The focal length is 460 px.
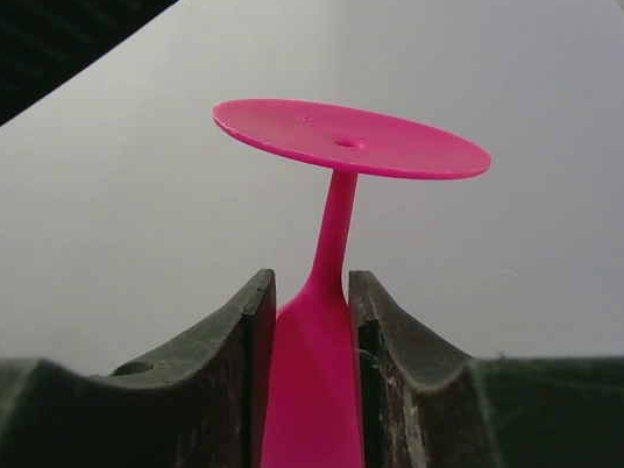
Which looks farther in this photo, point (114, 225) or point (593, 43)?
point (114, 225)

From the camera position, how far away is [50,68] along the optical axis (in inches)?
93.41

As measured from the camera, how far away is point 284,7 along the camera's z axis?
0.626 metres

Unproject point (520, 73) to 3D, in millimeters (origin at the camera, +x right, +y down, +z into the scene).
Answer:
(270, -207, 572)

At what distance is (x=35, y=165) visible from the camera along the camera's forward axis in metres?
0.692

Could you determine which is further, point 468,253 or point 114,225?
point 114,225

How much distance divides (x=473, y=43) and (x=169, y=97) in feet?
1.392

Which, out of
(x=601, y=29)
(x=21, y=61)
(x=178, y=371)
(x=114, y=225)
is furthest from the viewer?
(x=21, y=61)

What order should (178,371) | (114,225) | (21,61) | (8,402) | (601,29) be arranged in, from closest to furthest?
(8,402) < (178,371) < (601,29) < (114,225) < (21,61)

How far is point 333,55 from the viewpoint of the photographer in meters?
0.615

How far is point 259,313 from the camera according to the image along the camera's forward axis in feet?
0.368

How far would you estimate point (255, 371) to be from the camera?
0.106 meters

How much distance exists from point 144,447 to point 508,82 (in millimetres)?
629

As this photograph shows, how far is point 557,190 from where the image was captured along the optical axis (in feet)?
1.855

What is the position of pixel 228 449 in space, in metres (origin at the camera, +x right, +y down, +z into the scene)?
(-0.014, 0.038, 0.081)

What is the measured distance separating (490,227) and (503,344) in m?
0.151

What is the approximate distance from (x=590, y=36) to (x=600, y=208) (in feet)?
0.725

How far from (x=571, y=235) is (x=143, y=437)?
61.9 centimetres

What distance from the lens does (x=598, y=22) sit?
1.825 ft

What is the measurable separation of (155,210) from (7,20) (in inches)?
72.72

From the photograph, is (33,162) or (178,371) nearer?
(178,371)

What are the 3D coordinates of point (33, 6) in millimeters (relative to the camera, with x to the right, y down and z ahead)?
(-1168, -954, 1932)

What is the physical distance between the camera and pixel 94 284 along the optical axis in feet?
2.217
